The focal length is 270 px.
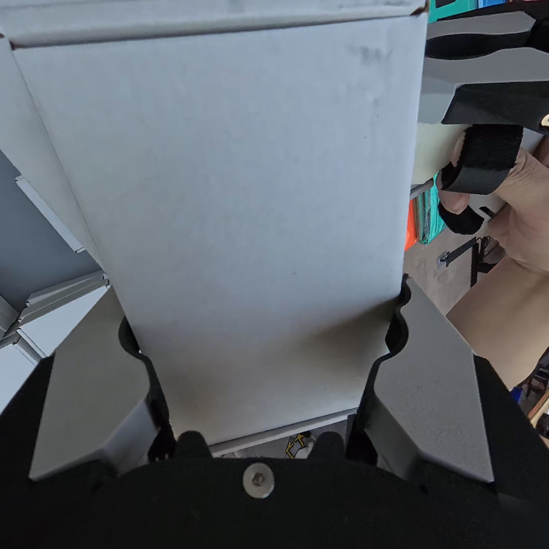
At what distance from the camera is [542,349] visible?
23.1 centimetres

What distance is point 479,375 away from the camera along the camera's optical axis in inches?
2.93

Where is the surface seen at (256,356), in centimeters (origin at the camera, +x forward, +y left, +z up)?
(10.7, 0.8, -3.4)

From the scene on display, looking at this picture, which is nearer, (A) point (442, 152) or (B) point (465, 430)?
(B) point (465, 430)

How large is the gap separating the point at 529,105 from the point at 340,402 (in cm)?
14.3

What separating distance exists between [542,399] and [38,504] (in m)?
5.157

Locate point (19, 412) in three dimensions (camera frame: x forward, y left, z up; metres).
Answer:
(0.062, 0.063, -0.034)

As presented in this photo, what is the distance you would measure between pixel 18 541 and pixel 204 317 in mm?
64

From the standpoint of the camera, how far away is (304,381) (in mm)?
119

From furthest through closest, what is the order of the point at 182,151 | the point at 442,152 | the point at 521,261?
the point at 521,261, the point at 442,152, the point at 182,151

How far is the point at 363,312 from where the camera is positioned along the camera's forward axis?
109 millimetres

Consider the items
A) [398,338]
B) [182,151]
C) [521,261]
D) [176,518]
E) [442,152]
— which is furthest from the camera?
[521,261]

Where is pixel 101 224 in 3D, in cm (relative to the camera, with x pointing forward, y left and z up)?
(7.7, 4.9, 1.4)

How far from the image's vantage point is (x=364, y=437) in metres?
0.085

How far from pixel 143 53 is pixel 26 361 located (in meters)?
0.595

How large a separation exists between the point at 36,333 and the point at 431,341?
1.947 feet

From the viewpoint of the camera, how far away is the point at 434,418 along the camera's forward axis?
0.063 meters

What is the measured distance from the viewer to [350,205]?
90 millimetres

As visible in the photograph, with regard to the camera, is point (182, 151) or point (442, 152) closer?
point (182, 151)

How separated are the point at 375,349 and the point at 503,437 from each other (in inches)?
2.38

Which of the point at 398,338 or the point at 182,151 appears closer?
the point at 182,151

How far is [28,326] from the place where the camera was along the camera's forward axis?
1.445 ft

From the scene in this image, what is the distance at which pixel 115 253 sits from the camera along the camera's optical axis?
81mm
